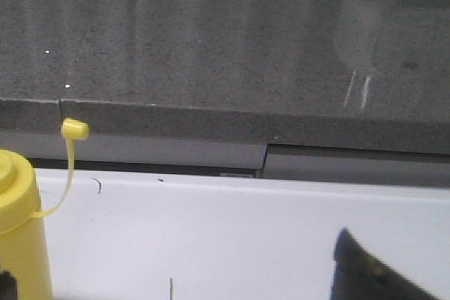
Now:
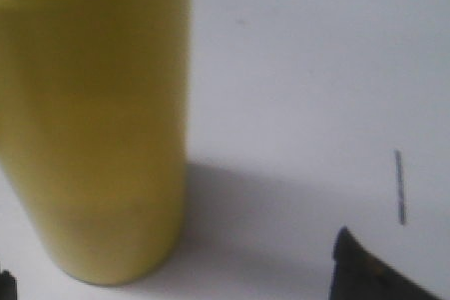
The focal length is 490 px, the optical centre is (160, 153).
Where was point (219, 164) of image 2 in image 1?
[77, 298]
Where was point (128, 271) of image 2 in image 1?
out of view
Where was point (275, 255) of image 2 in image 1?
out of view
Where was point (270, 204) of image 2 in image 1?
out of view
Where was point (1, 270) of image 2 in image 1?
on the gripper
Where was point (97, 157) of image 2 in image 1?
hidden
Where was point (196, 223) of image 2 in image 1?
out of view
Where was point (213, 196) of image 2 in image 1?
out of view
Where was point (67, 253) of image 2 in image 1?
out of view
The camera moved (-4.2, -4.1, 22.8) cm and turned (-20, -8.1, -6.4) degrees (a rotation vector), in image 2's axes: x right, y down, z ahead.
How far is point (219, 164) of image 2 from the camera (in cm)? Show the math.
Same point in image 1: (77, 298)
Lens distortion: small
Without the rotation = (77, 298) rotated by (20, 8.1, 6.4) degrees = (144, 116)
Shift in x = 144 - 219 = -75 px
Pixels from centre = 144 - 160 = -16 px
Depth = (focal length * move right - pixels from centre * move ahead) / shift = (490 * (-4.2) - (-16) * 22.8) / (-75) = (-2058 - (-364.8)) / (-75) = -1693.2 / (-75) = 22.6 cm
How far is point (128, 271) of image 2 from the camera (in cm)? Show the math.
Same point in image 1: out of view, so can't triangulate
Depth ≈ 19.2 cm
